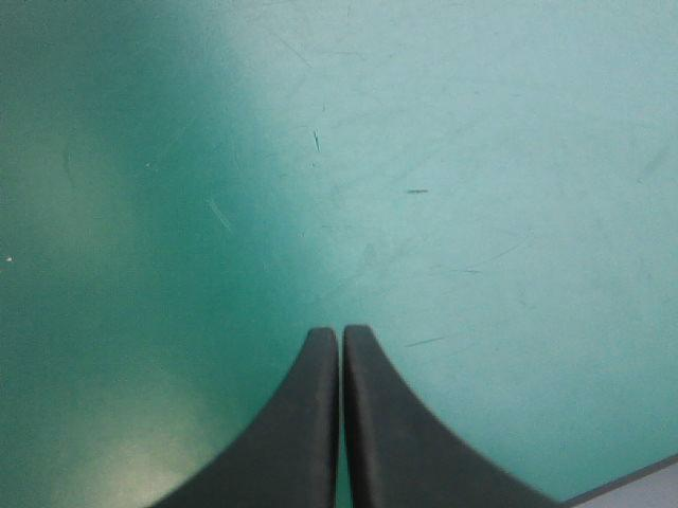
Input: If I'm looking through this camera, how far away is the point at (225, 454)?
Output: 3 inches
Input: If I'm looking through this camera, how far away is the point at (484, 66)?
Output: 9 inches
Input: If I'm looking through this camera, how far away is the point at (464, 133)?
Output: 9 inches
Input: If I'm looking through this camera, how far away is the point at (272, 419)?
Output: 3 inches
